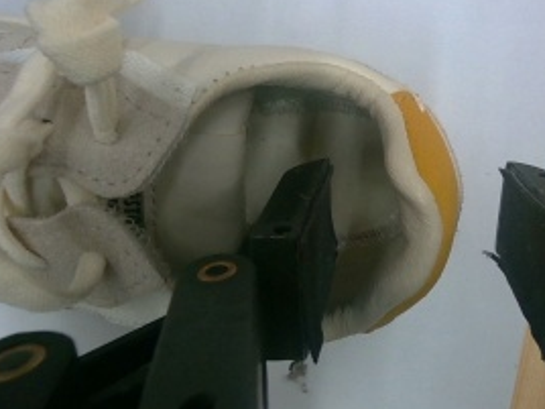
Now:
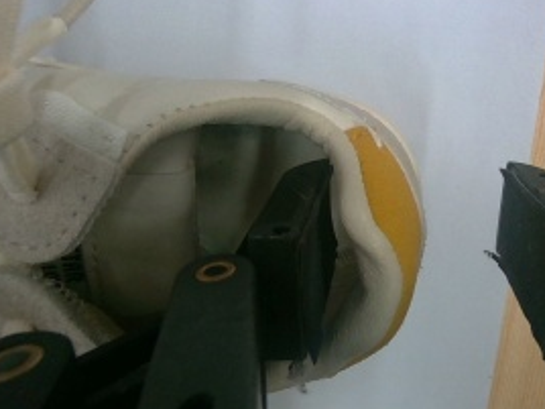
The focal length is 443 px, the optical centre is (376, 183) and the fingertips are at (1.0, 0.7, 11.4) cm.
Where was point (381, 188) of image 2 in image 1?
[424, 145]
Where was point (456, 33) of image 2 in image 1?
[489, 24]
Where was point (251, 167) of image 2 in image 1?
[296, 137]
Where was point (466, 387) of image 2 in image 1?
[491, 376]
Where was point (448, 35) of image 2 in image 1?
[481, 26]
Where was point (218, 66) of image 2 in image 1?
[265, 46]
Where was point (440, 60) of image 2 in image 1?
[473, 49]
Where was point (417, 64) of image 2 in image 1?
[451, 52]
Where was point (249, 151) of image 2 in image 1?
[294, 120]
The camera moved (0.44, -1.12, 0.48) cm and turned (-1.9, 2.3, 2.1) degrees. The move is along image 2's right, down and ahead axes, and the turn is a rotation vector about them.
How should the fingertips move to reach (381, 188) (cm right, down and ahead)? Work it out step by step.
Match in image 1: (424, 145)
Lens distortion: small
Without the rotation = (424, 145) rotated by (1.9, -2.3, -2.1) degrees = (405, 129)
Parallax in y = 129 − 188 = -59 px
Pixels from centre = 129 − 183 = -54 px
Depth = (focal length × move down − pixels from centre × move ahead) ÷ parallax = (443 × (-1.12) − (-54) × 0.48) ÷ (-59) = (-496.16 − (-25.92)) ÷ (-59) = -470.24 ÷ (-59) = 8.0 cm
Right of the camera = (x − centre x) × depth ÷ focal length = (381 − 376) × 8.0 ÷ 443 = 0.1 cm
Down from the camera = (y − centre y) × depth ÷ focal length = (188 − 183) × 8.0 ÷ 443 = 0.1 cm
Offset = (right, down, depth) − fingertips = (0.1, 0.1, 8.0) − (1.0, 0.7, 11.4) = (-0.9, -0.6, -3.4) cm
Would the fingertips close on that exact spot? maybe
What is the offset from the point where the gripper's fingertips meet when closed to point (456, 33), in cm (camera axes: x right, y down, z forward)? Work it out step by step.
Match in image 1: (489, 24)
Lens distortion: small
Without the rotation = (489, 24) rotated by (1.9, -2.3, -2.1) degrees = (465, 5)
Parallax in y = 5 − 33 = -28 px
Pixels from centre = 5 − 183 = -178 px
Depth = (focal length × move down − pixels from centre × move ahead) ÷ parallax = (443 × (-1.12) − (-178) × 0.48) ÷ (-28) = (-496.16 − (-85.44)) ÷ (-28) = -410.72 ÷ (-28) = 14.7 cm
Right of the camera = (x − centre x) × depth ÷ focal length = (456 − 376) × 14.7 ÷ 443 = 2.7 cm
Down from the camera = (y − centre y) × depth ÷ focal length = (33 − 183) × 14.7 ÷ 443 = -5.0 cm
Offset = (right, down, depth) − fingertips = (2.7, -5.0, 14.7) − (1.0, 0.7, 11.4) = (1.7, -5.7, 3.3) cm
Would the fingertips close on that exact spot? no
